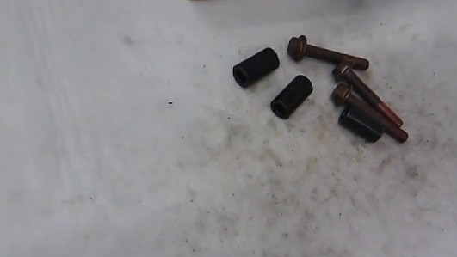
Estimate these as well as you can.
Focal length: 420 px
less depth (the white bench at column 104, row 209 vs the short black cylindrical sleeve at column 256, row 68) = white bench
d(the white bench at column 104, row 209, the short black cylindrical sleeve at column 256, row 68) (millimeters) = 147
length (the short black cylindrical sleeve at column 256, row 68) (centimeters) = 3.8
